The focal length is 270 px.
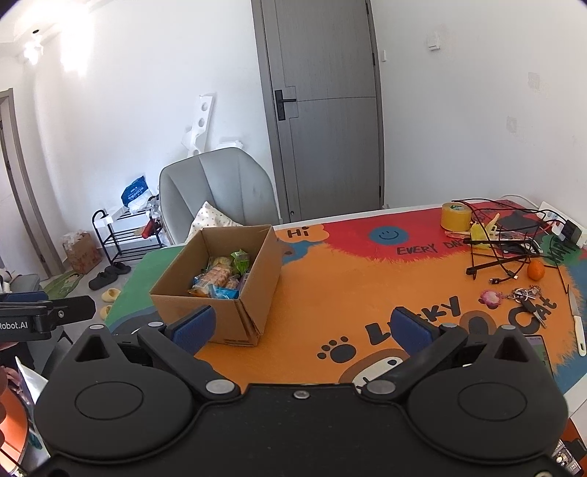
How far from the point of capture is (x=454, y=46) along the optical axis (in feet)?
2.72

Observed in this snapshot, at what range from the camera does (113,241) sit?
2152 millimetres

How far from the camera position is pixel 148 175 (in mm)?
1956

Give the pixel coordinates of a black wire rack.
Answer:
(499, 239)

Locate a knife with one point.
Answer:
(576, 323)

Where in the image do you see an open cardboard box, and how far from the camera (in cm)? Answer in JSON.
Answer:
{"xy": [241, 315], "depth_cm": 34.8}

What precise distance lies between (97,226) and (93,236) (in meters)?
0.43

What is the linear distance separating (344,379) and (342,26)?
2.17 m

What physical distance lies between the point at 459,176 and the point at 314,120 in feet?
3.90

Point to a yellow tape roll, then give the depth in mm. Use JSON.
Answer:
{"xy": [455, 217], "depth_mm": 587}

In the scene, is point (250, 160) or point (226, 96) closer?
point (250, 160)

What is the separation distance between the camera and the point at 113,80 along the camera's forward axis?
1513 mm

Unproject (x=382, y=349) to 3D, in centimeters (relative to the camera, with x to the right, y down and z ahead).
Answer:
(11.5, 15.1, 35.8)

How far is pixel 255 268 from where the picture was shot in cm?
39.1

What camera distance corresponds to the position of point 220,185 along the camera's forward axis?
3.566 ft

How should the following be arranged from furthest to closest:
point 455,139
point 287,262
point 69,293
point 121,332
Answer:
1. point 69,293
2. point 455,139
3. point 287,262
4. point 121,332

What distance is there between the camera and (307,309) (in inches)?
17.64

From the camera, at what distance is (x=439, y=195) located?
4.363ft

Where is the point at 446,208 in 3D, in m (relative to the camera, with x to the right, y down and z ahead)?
(0.359, -0.083, 0.608)

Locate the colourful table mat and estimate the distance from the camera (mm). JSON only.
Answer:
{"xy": [338, 282], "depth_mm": 501}

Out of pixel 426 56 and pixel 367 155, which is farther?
pixel 367 155

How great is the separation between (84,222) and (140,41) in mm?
1743
